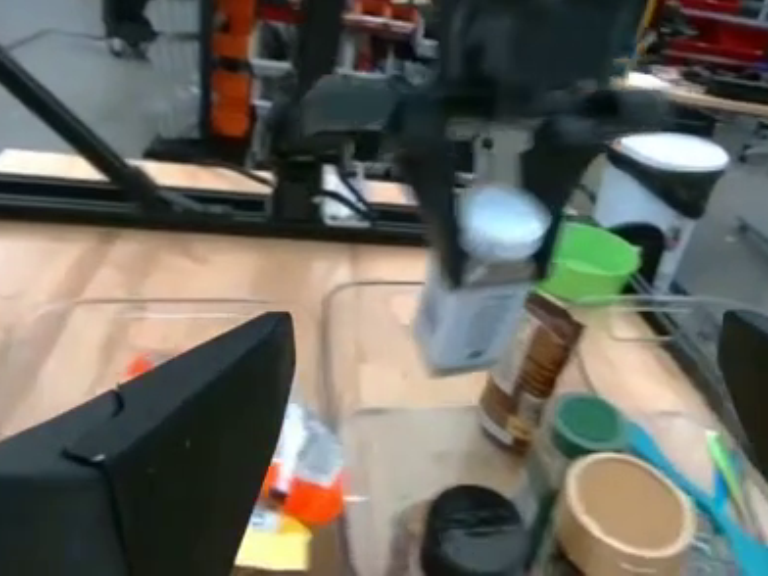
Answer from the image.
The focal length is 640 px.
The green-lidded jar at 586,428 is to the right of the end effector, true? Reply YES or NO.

YES

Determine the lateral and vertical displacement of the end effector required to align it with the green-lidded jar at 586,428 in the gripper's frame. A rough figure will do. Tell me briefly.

Go 6 cm to the right and 16 cm down.

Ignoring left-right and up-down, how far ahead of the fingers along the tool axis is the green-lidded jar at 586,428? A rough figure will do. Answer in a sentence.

Depth-wise, along the approach, the green-lidded jar at 586,428 lies in front of the fingers by 18 cm.

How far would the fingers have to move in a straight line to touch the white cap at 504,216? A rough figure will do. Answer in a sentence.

The white cap at 504,216 is located 19 cm from the end effector's fingertips.

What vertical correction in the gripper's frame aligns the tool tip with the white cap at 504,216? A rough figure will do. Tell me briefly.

Move 5 cm down.

